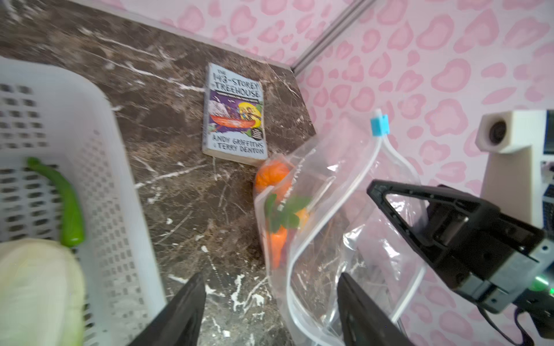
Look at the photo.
Please tell me the depth of point (406, 113) as seen from the camera. A rough figure will do.
22 in.
Need depth of point (381, 133) from the camera. A rough figure will do.
6 in.
Depth reading at point (116, 57)? A rough figure will do.
12 in.
Say whether point (303, 116) sits closer to the lens than point (245, 236) does.
Nope.
Of point (356, 35) and point (141, 156), which is a longer way from the camera?
Point (356, 35).
